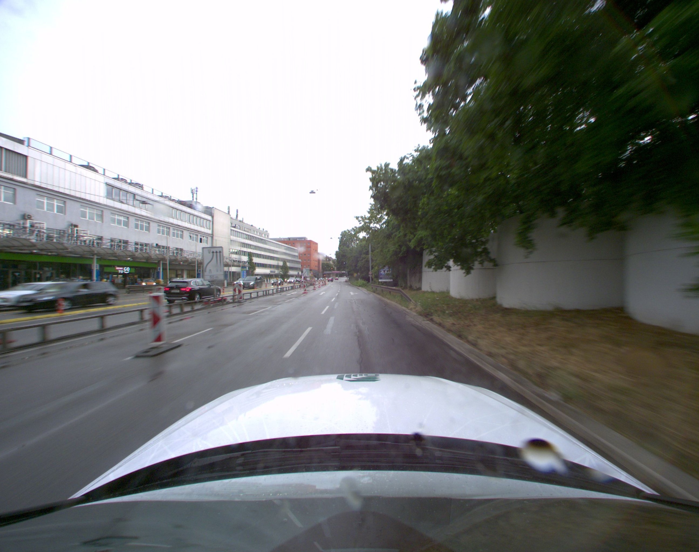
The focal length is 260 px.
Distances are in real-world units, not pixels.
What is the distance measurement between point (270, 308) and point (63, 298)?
29.4 ft

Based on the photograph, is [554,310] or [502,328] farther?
[554,310]

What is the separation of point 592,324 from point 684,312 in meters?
1.27

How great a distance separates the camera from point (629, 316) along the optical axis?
17.1 ft

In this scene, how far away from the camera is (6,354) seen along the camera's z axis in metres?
5.72

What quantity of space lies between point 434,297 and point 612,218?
948 centimetres

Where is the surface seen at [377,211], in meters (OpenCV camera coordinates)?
(0.89, -2.37, 9.97)

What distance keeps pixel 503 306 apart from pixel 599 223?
13.2 feet

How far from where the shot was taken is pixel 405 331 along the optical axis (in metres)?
7.36

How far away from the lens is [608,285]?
6413 mm

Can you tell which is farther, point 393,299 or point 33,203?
point 33,203

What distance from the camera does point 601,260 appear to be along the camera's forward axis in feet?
21.3

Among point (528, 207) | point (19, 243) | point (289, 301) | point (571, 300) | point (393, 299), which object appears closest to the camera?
point (528, 207)

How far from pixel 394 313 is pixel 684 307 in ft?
25.4

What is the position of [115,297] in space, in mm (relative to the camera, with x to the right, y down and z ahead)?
(-14607, 1384, 16003)

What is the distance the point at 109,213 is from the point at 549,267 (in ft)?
180

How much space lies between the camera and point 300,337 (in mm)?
6778

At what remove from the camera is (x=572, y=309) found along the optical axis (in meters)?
6.68

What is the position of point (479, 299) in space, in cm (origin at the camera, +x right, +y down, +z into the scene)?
(545, 108, 1141)

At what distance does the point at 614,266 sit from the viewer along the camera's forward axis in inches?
250

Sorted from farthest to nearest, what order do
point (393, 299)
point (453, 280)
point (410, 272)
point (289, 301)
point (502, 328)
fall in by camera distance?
point (410, 272) → point (289, 301) → point (393, 299) → point (453, 280) → point (502, 328)

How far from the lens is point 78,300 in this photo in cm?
1221

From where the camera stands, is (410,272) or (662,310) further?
(410,272)
